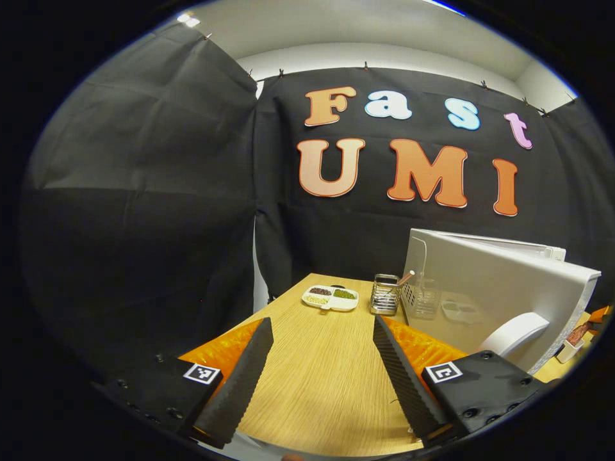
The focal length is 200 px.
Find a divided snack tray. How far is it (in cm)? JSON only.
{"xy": [329, 298], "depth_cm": 56.0}
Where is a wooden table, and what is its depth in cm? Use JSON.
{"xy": [319, 358], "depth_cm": 28.9}
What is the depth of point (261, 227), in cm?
103.2
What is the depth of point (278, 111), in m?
0.983
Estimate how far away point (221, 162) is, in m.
0.759
